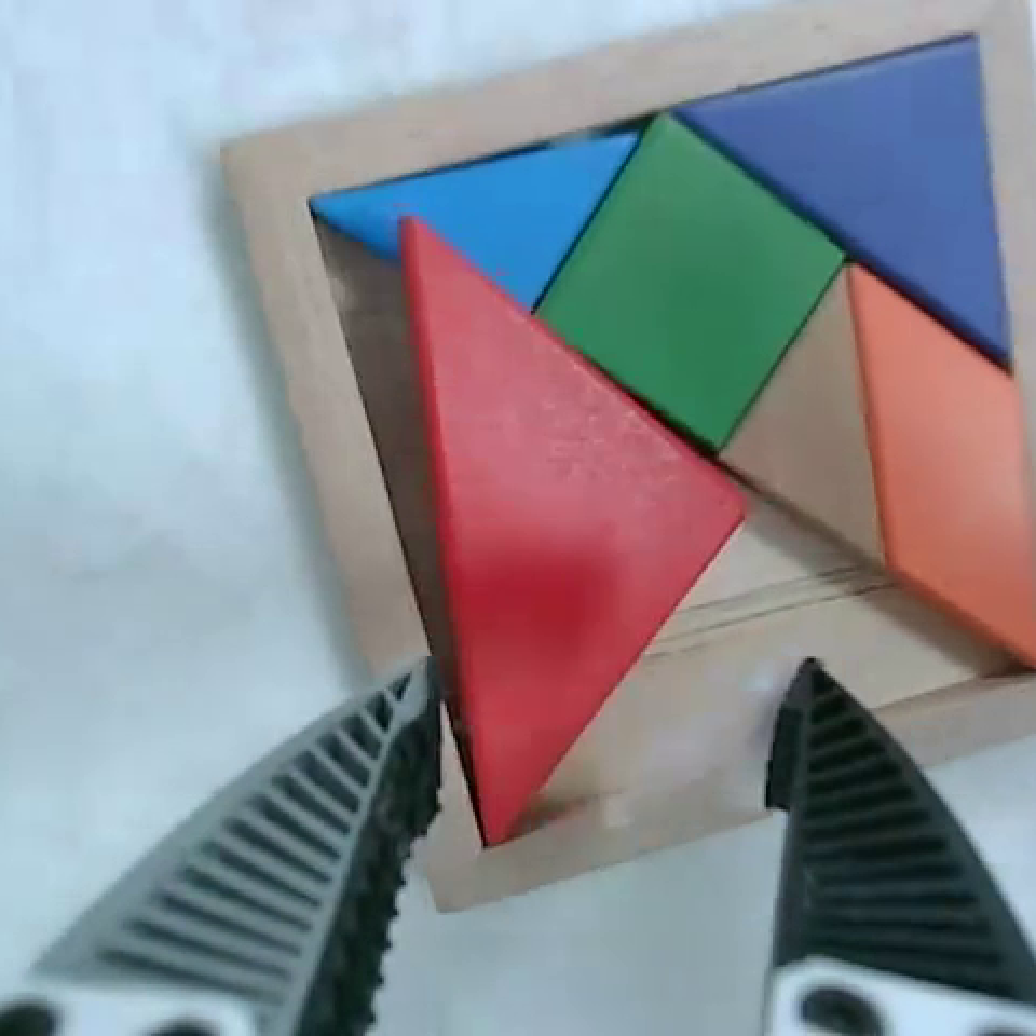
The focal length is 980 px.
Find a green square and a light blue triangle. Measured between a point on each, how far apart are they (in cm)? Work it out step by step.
Green square: pixel (691, 281), depth ≈ 13.3 cm
Light blue triangle: pixel (499, 208), depth ≈ 12.9 cm
Difference in the image plane ≈ 2.7 cm
Depth difference = 13.3 − 12.9 = 0.4 cm
Straight-line distance = √(difference in the image plane² + depth difference²) = √(2.7² + 0.4²) = 2.7 cm
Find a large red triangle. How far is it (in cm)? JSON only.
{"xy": [542, 519], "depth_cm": 13.5}
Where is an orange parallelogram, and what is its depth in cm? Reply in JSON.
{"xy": [948, 473], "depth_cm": 14.2}
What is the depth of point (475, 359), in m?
0.130
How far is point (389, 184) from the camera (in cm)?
12.7
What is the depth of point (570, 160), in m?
0.128
